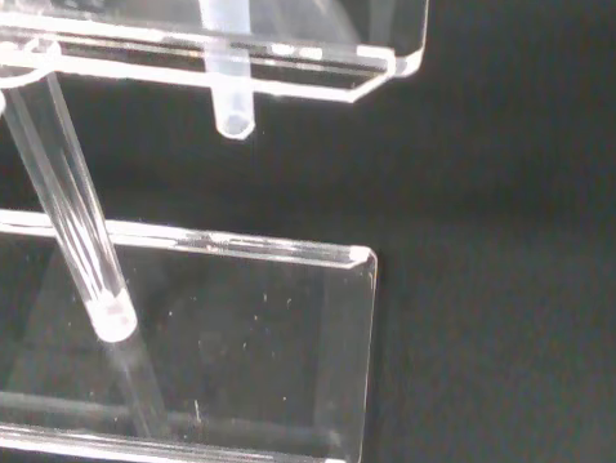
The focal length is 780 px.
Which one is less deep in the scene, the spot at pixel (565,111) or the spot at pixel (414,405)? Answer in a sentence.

Of the spot at pixel (565,111) and the spot at pixel (414,405), the one in front from the camera's view is the spot at pixel (414,405).

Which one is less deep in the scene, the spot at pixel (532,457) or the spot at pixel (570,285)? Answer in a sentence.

Of the spot at pixel (532,457) and the spot at pixel (570,285), the one in front from the camera's view is the spot at pixel (532,457).

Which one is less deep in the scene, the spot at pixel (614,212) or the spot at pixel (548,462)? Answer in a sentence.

Of the spot at pixel (614,212) and the spot at pixel (548,462), the one in front from the camera's view is the spot at pixel (548,462).

